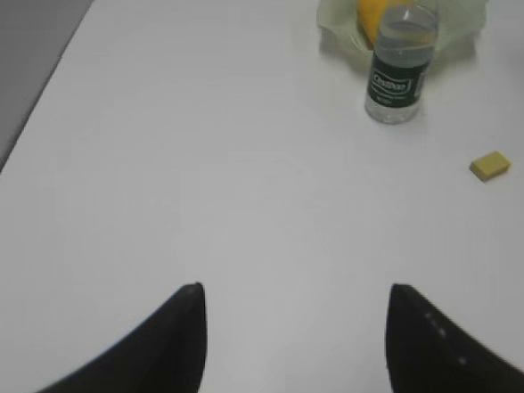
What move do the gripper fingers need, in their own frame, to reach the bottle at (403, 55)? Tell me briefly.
The bottle at (403, 55) is 10.7 cm right, 4.9 cm up and 33.5 cm forward.
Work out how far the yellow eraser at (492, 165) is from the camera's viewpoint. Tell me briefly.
The camera is 42.8 cm from the yellow eraser at (492, 165).
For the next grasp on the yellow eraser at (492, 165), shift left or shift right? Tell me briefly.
The yellow eraser at (492, 165)? right.
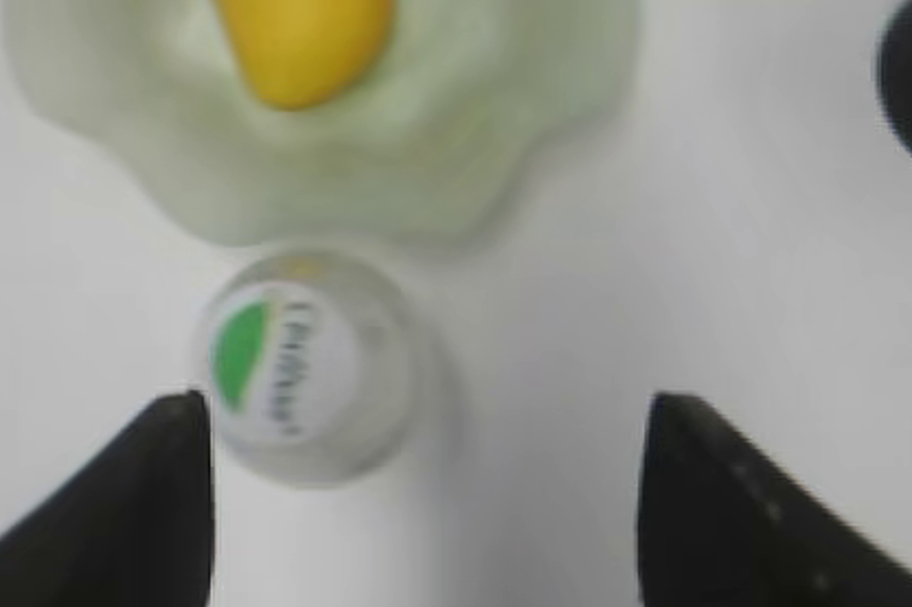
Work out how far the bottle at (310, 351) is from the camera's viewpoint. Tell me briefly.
The camera is 20.0 cm from the bottle at (310, 351).
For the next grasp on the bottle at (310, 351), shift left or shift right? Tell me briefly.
The bottle at (310, 351)? left.
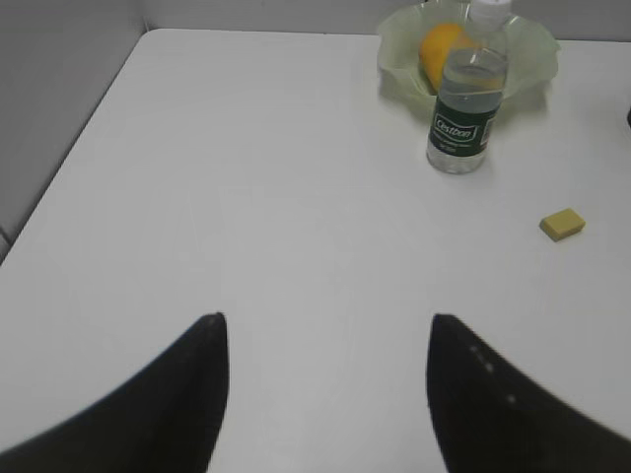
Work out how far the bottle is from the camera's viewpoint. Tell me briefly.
The camera is 41.7 cm from the bottle.
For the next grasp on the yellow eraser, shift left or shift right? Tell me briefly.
The yellow eraser? right.
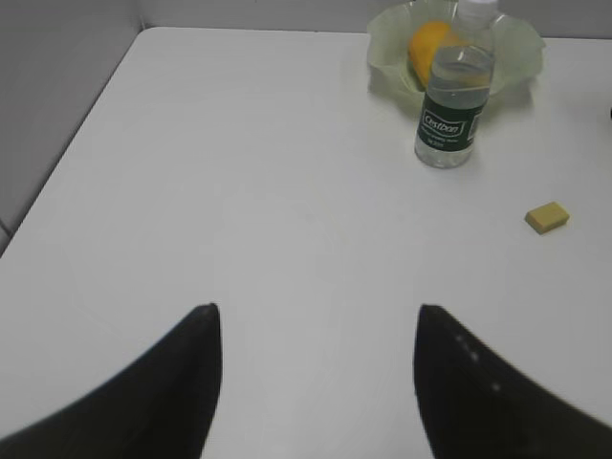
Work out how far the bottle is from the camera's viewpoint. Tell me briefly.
The camera is 41.6 cm from the bottle.
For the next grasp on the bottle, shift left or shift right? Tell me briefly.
The bottle? right.
